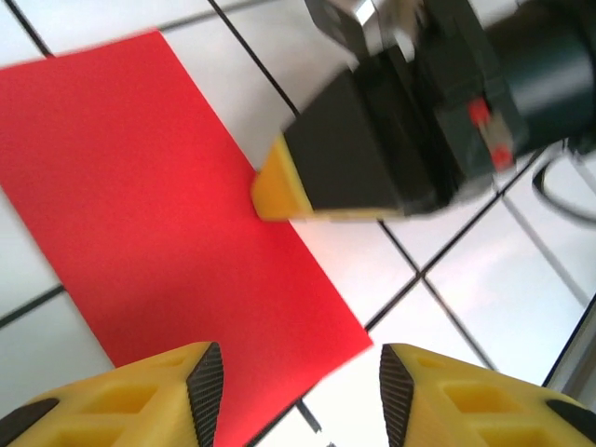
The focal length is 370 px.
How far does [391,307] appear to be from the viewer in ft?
0.659

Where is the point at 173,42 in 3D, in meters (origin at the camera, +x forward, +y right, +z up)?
(0.207, -0.069, 0.104)

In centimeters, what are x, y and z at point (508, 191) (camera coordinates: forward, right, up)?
(26.4, 15.4, 2.5)

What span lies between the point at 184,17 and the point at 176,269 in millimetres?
150

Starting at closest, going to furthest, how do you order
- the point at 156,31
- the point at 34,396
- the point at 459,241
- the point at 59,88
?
the point at 34,396
the point at 59,88
the point at 156,31
the point at 459,241

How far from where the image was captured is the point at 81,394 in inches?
2.63

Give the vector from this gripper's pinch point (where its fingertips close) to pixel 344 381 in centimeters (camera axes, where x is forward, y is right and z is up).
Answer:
(8.5, 2.2, -4.1)

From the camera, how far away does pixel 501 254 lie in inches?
9.53

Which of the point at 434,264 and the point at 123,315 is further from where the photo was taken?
the point at 434,264

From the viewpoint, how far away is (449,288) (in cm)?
21.9

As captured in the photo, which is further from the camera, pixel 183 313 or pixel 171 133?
pixel 171 133

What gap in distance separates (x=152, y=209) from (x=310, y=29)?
0.540 feet

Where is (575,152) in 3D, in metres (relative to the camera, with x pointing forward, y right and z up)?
(0.140, 0.107, 0.028)

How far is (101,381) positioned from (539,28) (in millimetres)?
160

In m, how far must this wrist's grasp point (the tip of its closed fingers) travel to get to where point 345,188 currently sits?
0.066

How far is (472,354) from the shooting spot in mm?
210

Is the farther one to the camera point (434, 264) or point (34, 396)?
point (434, 264)

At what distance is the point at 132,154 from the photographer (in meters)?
0.178

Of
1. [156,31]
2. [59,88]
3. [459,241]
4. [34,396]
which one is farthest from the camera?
[459,241]

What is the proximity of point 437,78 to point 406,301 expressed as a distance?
13.2cm

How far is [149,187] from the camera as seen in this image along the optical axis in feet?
0.576

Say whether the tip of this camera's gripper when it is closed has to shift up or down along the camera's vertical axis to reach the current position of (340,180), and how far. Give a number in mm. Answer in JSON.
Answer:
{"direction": "up", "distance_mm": 51}

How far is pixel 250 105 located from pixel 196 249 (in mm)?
90

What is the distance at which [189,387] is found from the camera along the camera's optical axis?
0.071 metres

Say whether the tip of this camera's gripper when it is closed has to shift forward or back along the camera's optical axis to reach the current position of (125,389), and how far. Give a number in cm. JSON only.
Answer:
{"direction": "back", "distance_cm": 2.2}

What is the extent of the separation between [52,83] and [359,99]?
5.82 inches

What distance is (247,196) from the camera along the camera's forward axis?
0.627 feet
